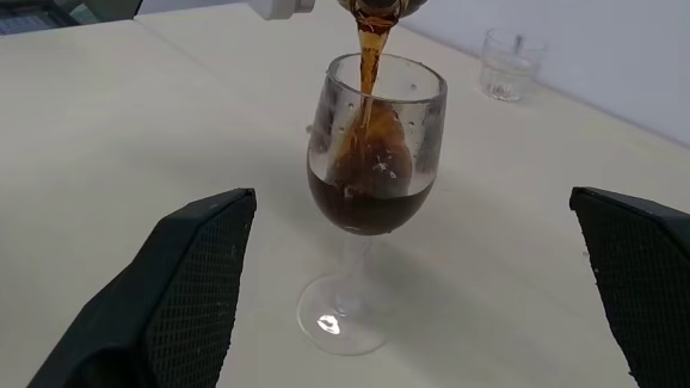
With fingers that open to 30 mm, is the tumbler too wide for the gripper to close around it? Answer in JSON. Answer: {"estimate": true}
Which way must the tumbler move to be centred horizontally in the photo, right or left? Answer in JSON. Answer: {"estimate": "left"}
